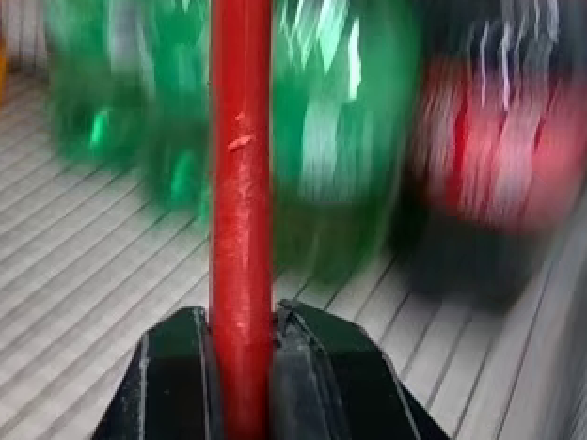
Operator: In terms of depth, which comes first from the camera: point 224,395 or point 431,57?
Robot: point 224,395
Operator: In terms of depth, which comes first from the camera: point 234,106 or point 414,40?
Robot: point 234,106
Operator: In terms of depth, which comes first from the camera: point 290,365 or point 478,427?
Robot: point 290,365
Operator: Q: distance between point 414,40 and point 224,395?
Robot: 8.4 inches
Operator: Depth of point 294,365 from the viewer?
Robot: 3.2 inches
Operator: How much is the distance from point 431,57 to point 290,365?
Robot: 8.6 inches
